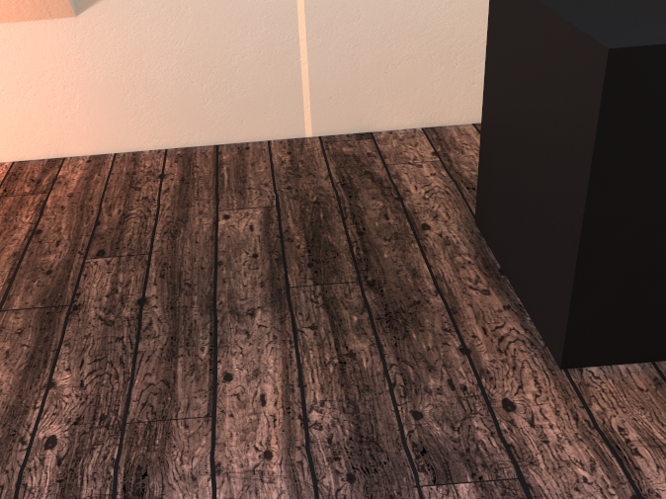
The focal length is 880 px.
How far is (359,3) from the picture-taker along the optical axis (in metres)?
3.47

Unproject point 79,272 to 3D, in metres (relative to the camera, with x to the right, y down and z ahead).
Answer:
(-0.79, 0.07, 2.70)

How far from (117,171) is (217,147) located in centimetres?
44

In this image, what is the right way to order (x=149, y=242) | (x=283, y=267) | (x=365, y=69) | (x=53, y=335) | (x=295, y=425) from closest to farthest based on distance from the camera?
(x=295, y=425), (x=53, y=335), (x=283, y=267), (x=149, y=242), (x=365, y=69)

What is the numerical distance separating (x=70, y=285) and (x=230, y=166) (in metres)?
1.01

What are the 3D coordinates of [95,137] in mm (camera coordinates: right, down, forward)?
(-980, -460, 3603)

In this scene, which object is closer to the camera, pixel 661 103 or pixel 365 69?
pixel 661 103

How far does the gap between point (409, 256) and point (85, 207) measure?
1.22 m

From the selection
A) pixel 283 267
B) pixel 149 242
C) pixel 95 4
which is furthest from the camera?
pixel 95 4

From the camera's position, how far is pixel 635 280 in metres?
2.03

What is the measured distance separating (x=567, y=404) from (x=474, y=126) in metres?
1.90

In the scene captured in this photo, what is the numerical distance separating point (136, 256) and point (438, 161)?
124 cm

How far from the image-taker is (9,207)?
3185mm

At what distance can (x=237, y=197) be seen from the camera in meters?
3.17

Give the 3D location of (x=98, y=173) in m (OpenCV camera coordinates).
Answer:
(-0.93, -0.30, 3.45)

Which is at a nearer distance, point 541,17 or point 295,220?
point 541,17

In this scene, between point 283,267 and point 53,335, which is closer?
point 53,335

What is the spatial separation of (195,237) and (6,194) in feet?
2.98

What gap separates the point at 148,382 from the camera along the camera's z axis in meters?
2.15

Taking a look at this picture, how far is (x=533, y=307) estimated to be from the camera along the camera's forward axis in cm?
233

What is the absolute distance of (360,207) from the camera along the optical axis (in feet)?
9.98

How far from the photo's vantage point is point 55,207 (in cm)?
316

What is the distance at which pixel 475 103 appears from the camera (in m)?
3.71
